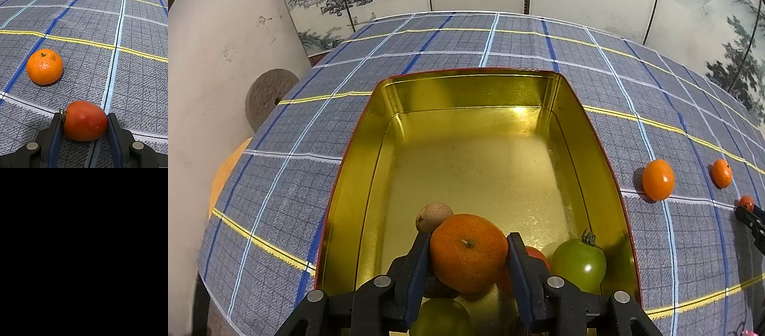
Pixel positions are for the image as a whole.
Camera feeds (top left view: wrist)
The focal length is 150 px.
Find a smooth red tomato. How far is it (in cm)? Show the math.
Position in the image: (85, 120)
Opposite edges: (64, 118), (107, 124)
Span in the image = sqrt((107 - 64)**2 + (124 - 118)**2) = 43 px
Real span ~ 3.1 cm
Depth = focal length * real span / span in the image = 150 * 3.1 / 43 = 10.8 cm
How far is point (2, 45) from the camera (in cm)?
20.1
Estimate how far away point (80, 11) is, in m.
0.26
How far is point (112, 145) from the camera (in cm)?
8.9
